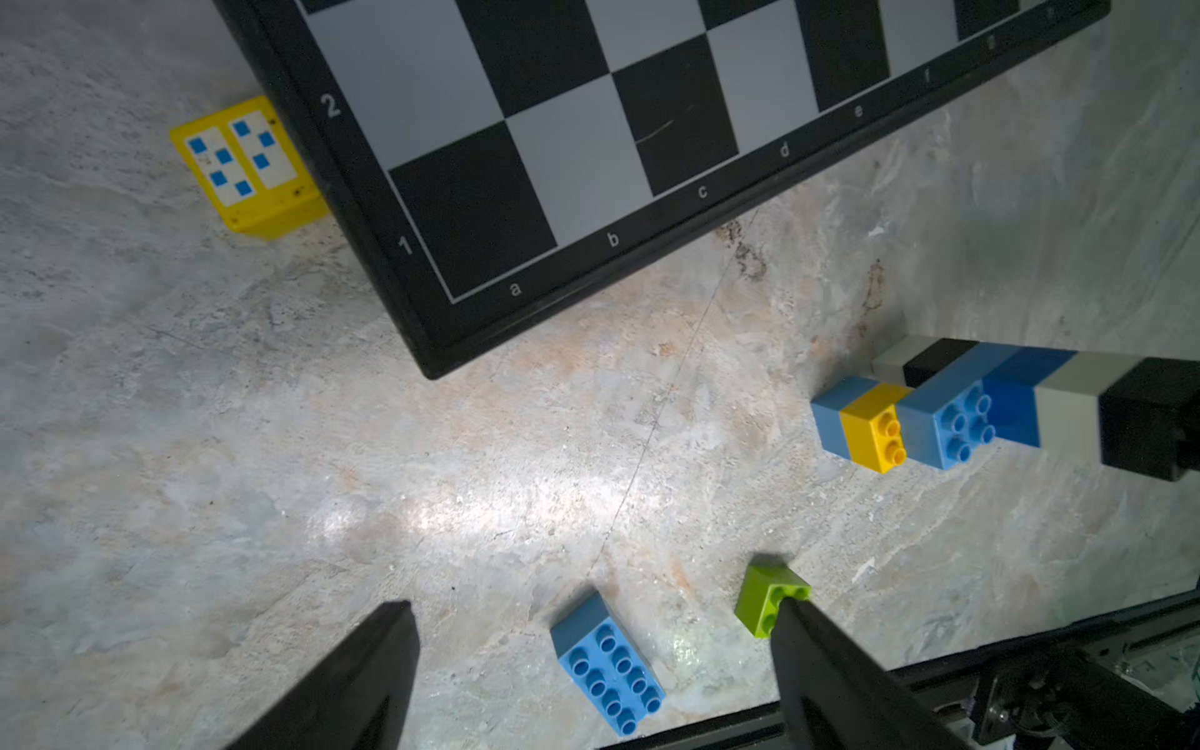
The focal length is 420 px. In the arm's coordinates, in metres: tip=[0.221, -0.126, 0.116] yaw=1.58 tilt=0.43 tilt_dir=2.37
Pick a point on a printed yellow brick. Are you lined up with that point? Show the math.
Printed yellow brick: at (247, 165)
Spot straight below the gripper: (522, 457)
Offset right in the image ≈ -0.083 m
Offset up in the image ≈ 0.105 m
Image right, in the arm's axes = (cos(yaw), sin(yaw)) = (cos(1.58), sin(1.58)) = (-0.009, 1.000)
Image up, in the arm's axes = (-sin(yaw), cos(yaw)) = (-1.000, -0.009)
Move = offset right × image right + offset up × image up = -0.083 × (-0.009, 1.000) + 0.105 × (-1.000, -0.009) = (-0.104, -0.084) m
New position = tip + move = (0.221, -0.126) + (-0.104, -0.084) = (0.117, -0.210) m
Distance to move = √((-0.104)² + (-0.084)²) = 0.134 m
Lined up (within 0.02 m)? 0.134 ≥ 0.02, so no
